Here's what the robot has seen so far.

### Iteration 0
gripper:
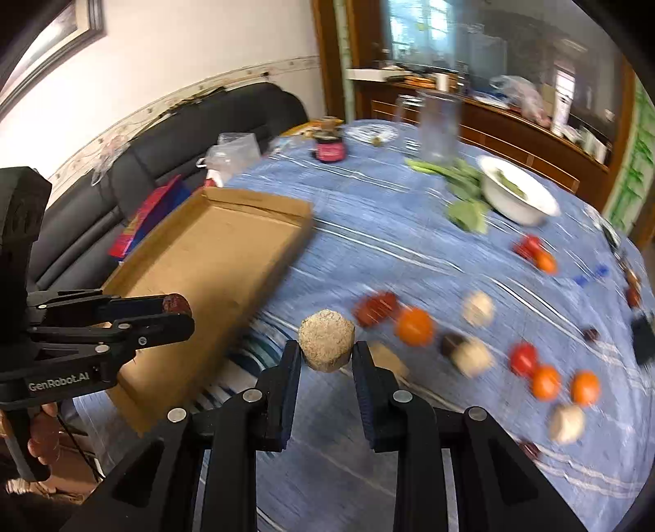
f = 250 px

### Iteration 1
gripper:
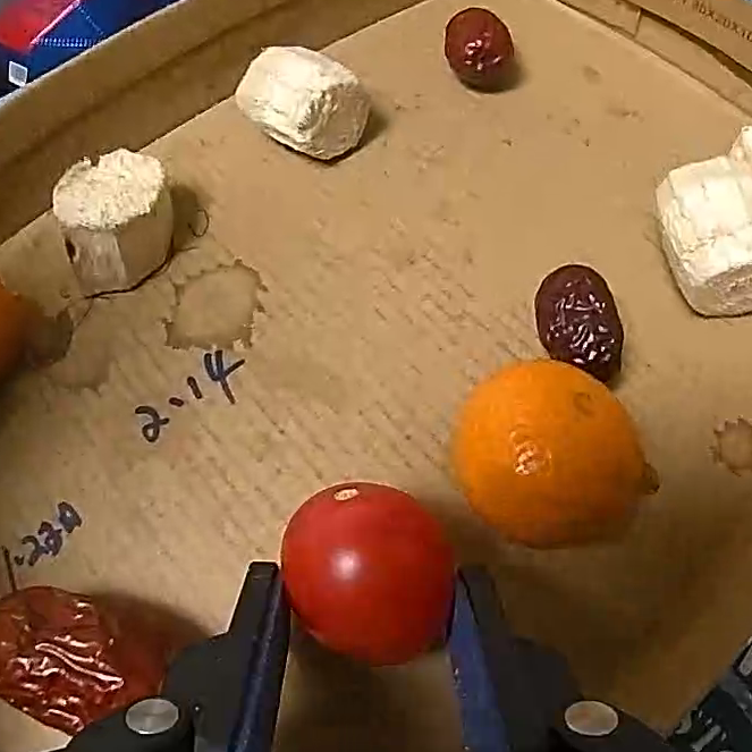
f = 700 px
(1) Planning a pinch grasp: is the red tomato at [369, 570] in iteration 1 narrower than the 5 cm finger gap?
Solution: Yes.
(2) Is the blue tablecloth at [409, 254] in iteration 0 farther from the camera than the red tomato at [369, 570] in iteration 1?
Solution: Yes.
